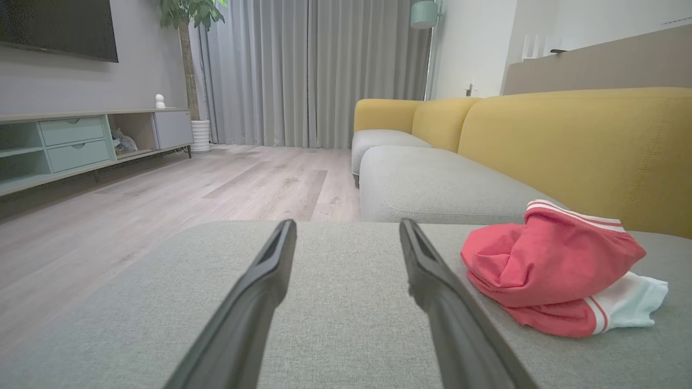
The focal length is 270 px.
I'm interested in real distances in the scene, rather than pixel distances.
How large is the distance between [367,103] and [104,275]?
2597mm

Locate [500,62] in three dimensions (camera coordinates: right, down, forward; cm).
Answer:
(103.6, -97.1, 174.1)

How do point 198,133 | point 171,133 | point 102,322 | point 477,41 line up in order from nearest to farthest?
1. point 102,322
2. point 477,41
3. point 171,133
4. point 198,133

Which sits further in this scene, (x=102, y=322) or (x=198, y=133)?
(x=198, y=133)

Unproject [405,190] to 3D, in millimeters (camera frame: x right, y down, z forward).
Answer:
(173, -45, 770)

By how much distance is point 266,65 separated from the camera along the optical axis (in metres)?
3.396

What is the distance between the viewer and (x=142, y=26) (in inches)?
93.19

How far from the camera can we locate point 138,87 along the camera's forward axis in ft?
7.794

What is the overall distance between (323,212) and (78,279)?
41.12 inches

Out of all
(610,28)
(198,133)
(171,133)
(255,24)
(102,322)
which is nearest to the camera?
(102,322)

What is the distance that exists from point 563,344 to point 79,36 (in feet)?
9.346

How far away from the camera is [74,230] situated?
1.182m

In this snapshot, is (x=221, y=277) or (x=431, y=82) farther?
(x=431, y=82)

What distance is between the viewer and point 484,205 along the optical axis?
0.697m

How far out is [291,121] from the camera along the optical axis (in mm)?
3618

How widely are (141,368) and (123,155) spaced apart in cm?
241.2

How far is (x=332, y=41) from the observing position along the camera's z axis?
330.5 centimetres

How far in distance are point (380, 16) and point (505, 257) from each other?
381.4 cm

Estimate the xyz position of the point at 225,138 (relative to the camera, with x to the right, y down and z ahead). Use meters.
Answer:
(-1.685, -0.950, 3.676)

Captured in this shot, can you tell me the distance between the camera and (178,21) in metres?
2.614

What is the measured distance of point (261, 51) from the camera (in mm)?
3343

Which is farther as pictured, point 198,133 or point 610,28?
point 198,133

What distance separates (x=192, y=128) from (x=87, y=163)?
120.8 centimetres
